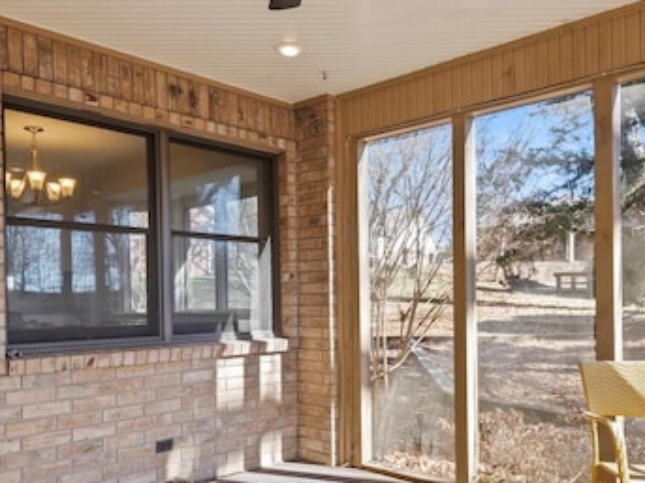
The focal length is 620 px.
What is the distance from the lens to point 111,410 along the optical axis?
352 cm

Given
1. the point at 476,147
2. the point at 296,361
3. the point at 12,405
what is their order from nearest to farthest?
the point at 12,405 < the point at 476,147 < the point at 296,361

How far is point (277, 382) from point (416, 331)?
1094 millimetres

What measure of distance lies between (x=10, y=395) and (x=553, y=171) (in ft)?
10.3

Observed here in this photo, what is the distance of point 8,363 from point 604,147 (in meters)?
3.25

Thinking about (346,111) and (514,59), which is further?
(346,111)

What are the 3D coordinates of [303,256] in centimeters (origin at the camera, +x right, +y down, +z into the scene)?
(-14, 12, 460)

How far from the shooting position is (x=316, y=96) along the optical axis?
15.0 feet

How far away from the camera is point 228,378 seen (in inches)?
163

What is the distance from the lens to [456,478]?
3729 mm

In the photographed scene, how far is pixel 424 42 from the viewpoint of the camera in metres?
3.65

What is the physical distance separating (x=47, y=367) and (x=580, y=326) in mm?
2843

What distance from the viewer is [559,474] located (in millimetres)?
3343

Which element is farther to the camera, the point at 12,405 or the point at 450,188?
the point at 450,188

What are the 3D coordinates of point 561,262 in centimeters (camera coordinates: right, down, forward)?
(131, 12, 341)

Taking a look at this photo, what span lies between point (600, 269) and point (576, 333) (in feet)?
1.21

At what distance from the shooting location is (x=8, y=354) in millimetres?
3139

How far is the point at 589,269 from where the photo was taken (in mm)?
3298

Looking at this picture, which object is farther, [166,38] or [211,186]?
[211,186]

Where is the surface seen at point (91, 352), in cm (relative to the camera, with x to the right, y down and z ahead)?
(-128, 62, 343)

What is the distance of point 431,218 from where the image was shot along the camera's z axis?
409 centimetres

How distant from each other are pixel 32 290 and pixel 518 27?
2973mm

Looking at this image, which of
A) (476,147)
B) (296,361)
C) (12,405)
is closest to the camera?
(12,405)
